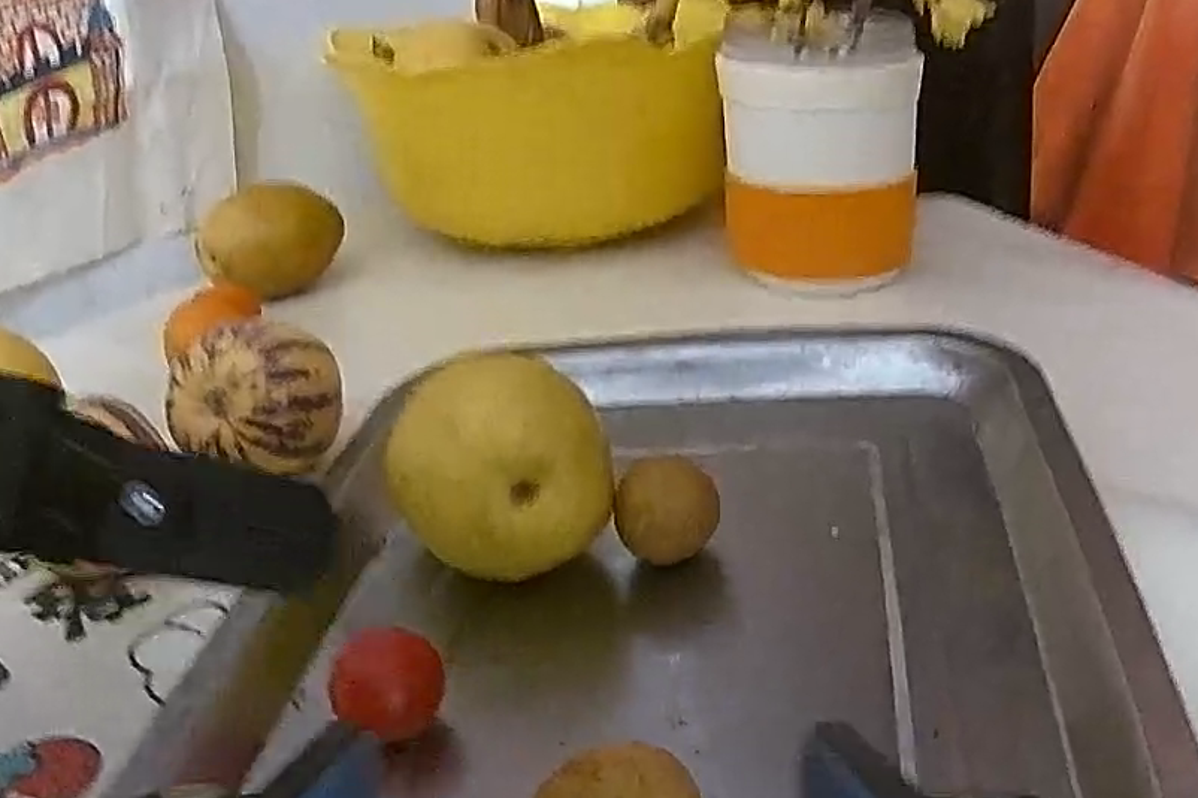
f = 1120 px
An arm moving in from the image's right side grabs the first object it reaches horizontally. Which is it, the large yellow fruit at column 498, row 455 or the orange-and-white cup at column 820, row 132?
The orange-and-white cup
In image pixels, stepping by dx = x of the orange-and-white cup at column 820, row 132 minus x of the large yellow fruit at column 498, row 455 moves you which way, right or left?
Right
